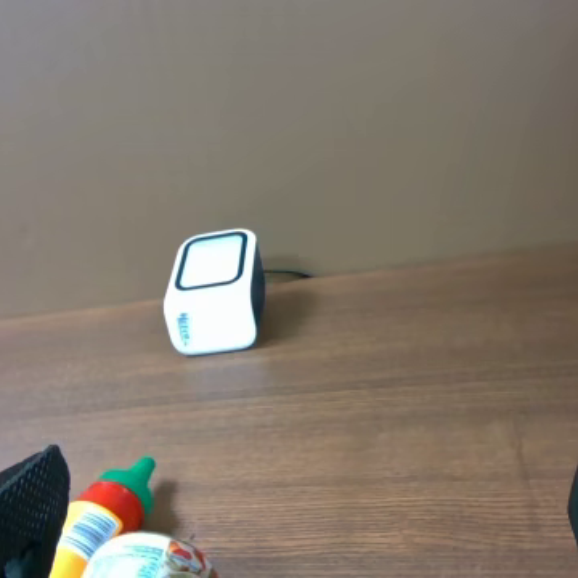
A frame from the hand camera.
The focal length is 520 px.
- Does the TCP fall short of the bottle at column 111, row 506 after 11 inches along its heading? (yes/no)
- no
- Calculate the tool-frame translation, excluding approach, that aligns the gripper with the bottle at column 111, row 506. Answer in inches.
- The in-plane displacement from the gripper axis to the bottle at column 111, row 506 amounts to 4.9 inches to the left and 6.9 inches down.
